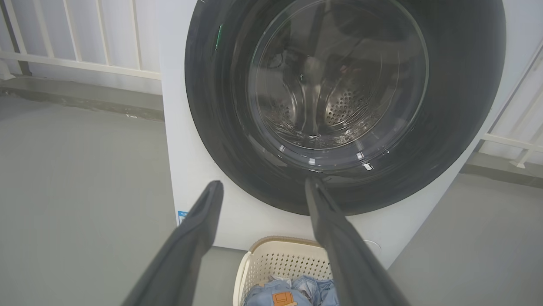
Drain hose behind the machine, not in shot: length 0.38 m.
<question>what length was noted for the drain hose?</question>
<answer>0.38 m</answer>
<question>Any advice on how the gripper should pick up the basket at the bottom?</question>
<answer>Grip the rim and keep it level</answer>
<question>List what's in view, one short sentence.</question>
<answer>A white front-loading washing machine, a cream basket with denim in it, white railings, a grey floor and two dark gripper fingers.</answer>
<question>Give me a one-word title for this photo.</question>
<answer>Laundry</answer>
<question>Guess how far the white railing at <79, 64> is from the lens. No need to be exact.</question>
<answer>106 cm</answer>
<question>Tell me by how much the spot at <122, 198> is farther from the camera than the spot at <466, 143>. No need to be exact.</question>
<answer>32 cm</answer>
<question>So how far away from us is the basket at <288, 258> in this picture? No need to be exact.</question>
<answer>49 cm</answer>
